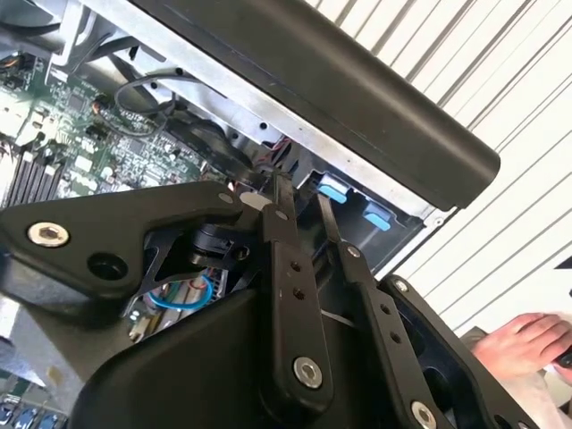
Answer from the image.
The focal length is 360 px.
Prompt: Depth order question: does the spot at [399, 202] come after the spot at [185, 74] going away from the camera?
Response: no

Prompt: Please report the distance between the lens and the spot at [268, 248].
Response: 10.0 centimetres

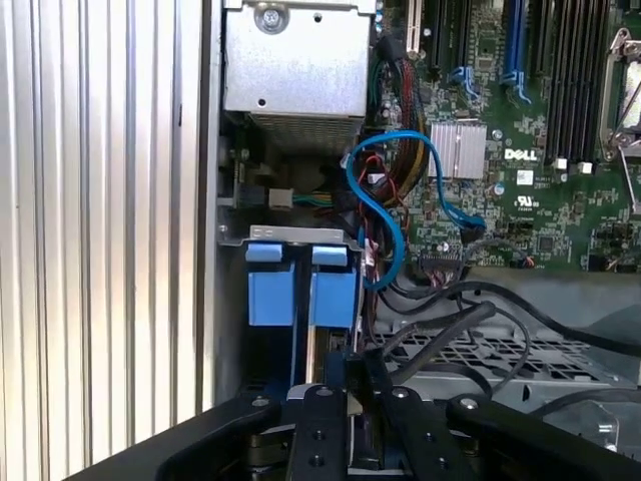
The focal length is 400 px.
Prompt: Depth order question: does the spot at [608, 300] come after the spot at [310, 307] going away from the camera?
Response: yes

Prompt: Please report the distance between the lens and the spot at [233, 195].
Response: 20.2 centimetres

